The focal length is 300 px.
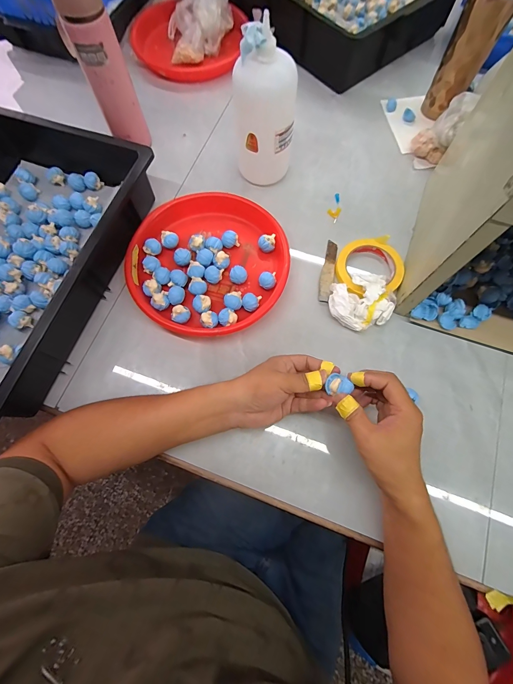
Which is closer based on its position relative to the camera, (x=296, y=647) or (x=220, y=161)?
(x=296, y=647)

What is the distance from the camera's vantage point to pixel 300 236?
0.520 metres

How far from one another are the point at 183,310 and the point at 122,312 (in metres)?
0.106

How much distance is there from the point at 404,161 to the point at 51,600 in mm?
775

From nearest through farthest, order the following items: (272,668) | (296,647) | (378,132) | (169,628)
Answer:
1. (169,628)
2. (272,668)
3. (296,647)
4. (378,132)

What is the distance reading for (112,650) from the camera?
0.789 feet

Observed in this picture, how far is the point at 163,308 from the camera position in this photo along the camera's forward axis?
18.34 inches

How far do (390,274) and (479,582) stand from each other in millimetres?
425

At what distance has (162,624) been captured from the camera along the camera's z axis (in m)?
0.281

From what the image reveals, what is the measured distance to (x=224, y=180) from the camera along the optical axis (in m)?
0.560

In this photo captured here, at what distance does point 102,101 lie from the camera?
0.483 meters

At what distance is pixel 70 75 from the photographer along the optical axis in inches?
29.00

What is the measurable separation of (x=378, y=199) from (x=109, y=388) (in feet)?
1.825

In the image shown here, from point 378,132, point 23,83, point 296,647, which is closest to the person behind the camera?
point 296,647

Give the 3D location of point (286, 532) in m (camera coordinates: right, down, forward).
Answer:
(0.050, 0.321, 0.506)

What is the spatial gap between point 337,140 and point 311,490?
62.5cm

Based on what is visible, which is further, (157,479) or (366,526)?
(157,479)

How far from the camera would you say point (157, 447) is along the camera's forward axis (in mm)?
374

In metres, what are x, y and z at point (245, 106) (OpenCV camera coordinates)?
(-0.015, -0.342, 0.437)

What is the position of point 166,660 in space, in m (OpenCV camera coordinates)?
(-0.077, 0.271, 0.256)

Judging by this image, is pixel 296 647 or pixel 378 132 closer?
pixel 296 647

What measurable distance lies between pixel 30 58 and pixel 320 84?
2.154 feet

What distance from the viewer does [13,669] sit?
0.635ft
